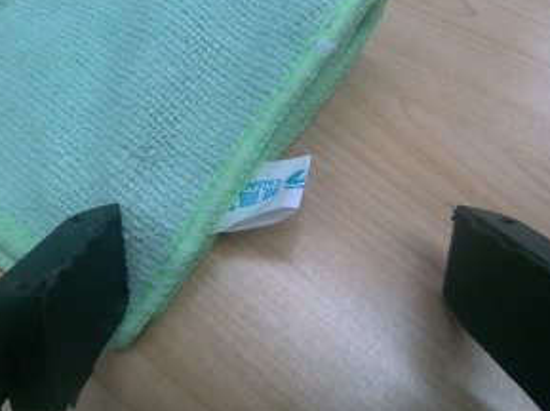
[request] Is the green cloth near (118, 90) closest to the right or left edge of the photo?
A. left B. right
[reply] A
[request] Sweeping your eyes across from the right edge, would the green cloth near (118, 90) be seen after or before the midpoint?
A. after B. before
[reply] A
